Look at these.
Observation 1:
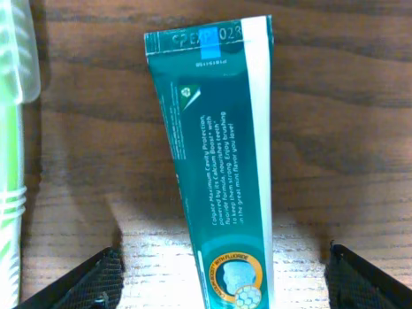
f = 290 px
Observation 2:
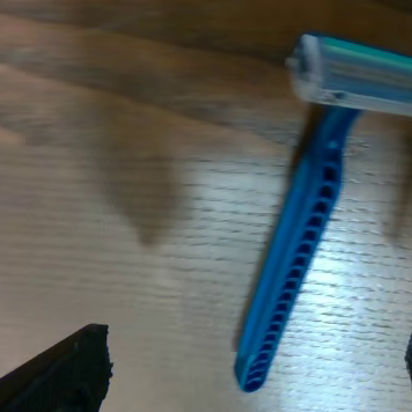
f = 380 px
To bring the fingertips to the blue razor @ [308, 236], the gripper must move 0.017m to the right, 0.019m up and 0.020m forward.
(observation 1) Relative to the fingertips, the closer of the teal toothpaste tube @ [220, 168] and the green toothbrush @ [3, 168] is the teal toothpaste tube.
